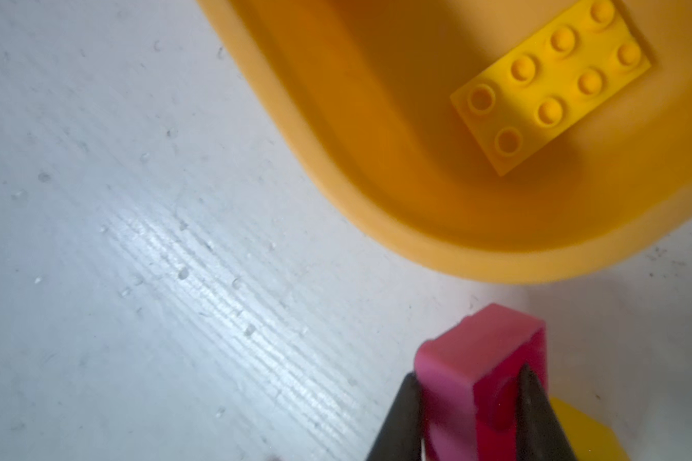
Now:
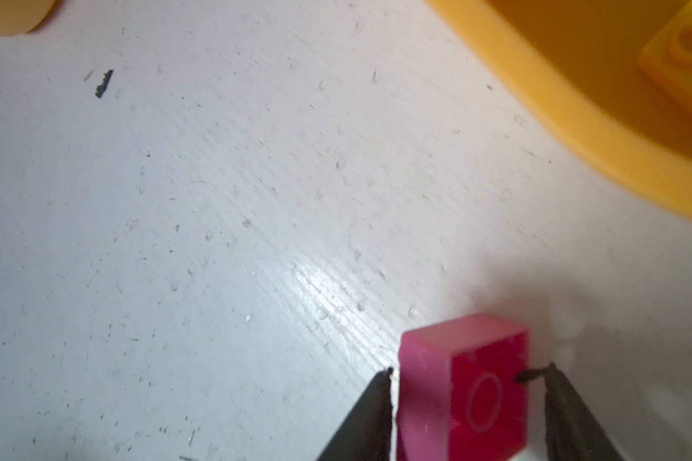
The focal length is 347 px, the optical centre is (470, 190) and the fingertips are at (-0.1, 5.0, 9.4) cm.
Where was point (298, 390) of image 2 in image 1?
[99, 354]
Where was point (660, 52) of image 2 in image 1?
[461, 101]
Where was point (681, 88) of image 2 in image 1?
[472, 132]
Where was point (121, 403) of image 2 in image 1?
out of view
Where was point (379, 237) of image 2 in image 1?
[209, 211]
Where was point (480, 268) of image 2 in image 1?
[308, 247]
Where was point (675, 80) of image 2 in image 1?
[468, 125]
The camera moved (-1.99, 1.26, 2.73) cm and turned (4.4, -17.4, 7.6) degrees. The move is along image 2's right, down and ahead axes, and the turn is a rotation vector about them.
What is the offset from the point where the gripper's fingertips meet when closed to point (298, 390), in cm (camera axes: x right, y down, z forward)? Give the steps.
In image 1: (99, 354)
Lens distortion: small
Without the rotation = (99, 354) rotated by (-4.4, 17.4, -7.6) degrees = (284, 382)
Shift in x = 284 - 298 = -14 px
Pixels from centre = 284 - 470 = -186 px
Depth = (focal length * move right - pixels from centre * move ahead) / shift = (347 * (-1.99) - (-186) * 2.73) / (-14) = (-690.53 - (-507.78)) / (-14) = -182.75 / (-14) = 13.1 cm
Right of the camera ~ -6.5 cm
Down from the camera ~ 7.1 cm
Offset = (right, down, depth) - fingertips = (-6.5, 7.1, 13.1) - (-0.1, 5.0, 9.4) = (-6.4, 2.1, 3.7) cm
Between the fingers? no
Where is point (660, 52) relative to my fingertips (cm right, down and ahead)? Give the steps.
In image 1: (461, 101)
Lens distortion: small
Without the rotation = (461, 101) rotated by (-4.4, 17.4, -7.6) degrees = (557, 121)
Shift in x = 557 - 660 = -103 px
Pixels from centre = 557 - 470 = 87 px
Depth = (focal length * move right - pixels from centre * move ahead) / shift = (347 * (-1.99) - 87 * 2.73) / (-103) = (-690.53 - 237.51) / (-103) = -928.04 / (-103) = 9.0 cm
Right of the camera ~ 5.0 cm
Down from the camera ~ -3.4 cm
Offset = (right, down, depth) - fingertips = (5.0, -3.4, 9.0) - (-0.1, 5.0, 9.4) = (5.1, -8.4, -0.4) cm
Between the fingers? no
